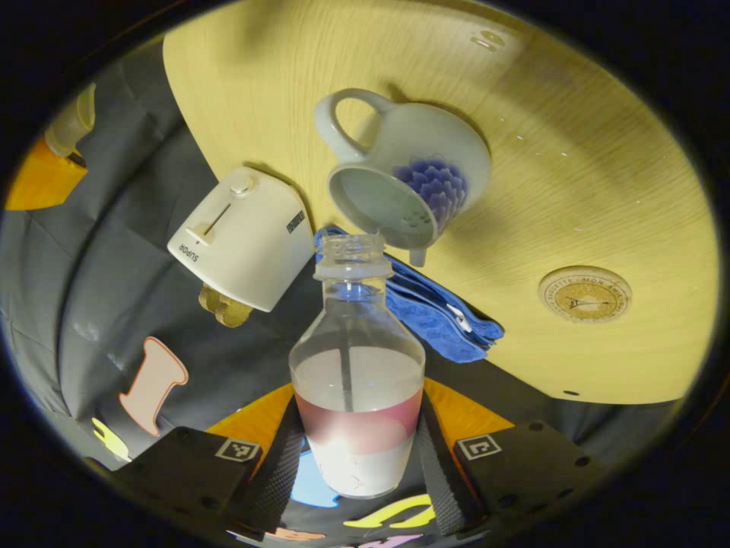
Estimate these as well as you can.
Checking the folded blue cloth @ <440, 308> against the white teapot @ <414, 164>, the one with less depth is the white teapot.
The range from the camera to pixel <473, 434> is 70mm.
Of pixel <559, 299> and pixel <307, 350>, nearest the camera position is pixel <307, 350>.
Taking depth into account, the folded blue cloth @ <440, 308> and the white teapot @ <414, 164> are 274mm apart.
